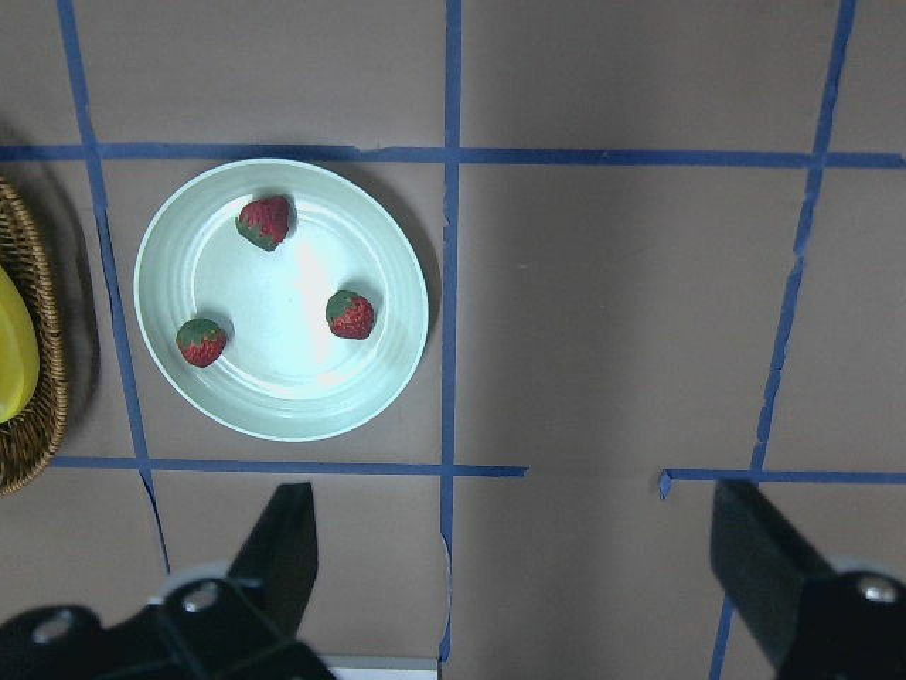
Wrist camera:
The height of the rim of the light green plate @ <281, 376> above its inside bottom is 0.8 inches.
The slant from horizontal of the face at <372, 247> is 18 deg.
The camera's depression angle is 70 deg.
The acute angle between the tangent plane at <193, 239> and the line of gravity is 70 deg.
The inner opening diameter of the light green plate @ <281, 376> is 7.3 inches.
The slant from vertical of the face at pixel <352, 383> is 70 deg.
